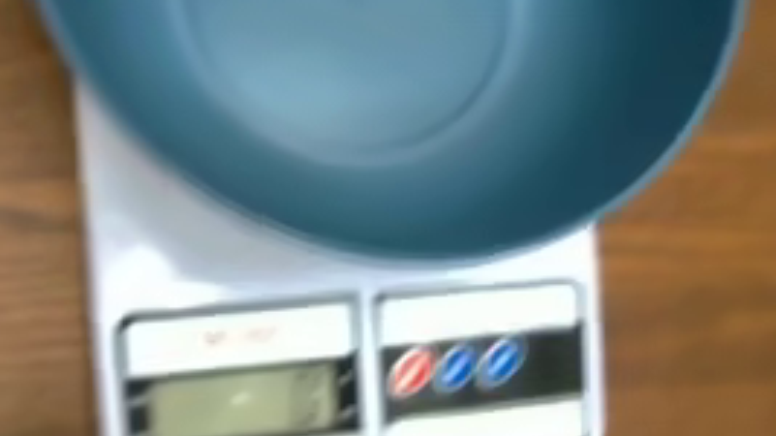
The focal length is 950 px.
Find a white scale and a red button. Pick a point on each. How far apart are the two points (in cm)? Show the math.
White scale: at (326, 379), depth ≈ 27.6 cm
Red button: at (411, 373), depth ≈ 28.3 cm
Difference across the image ≈ 2.5 cm
Depth difference = 28.3 - 27.6 = 0.7 cm
Straight-line distance = √(difference across the image² + depth difference²) = √(2.5² + 0.7²) = 2.6 cm
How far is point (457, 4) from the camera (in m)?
0.27
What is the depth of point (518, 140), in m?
0.26
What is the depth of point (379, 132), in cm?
26.5
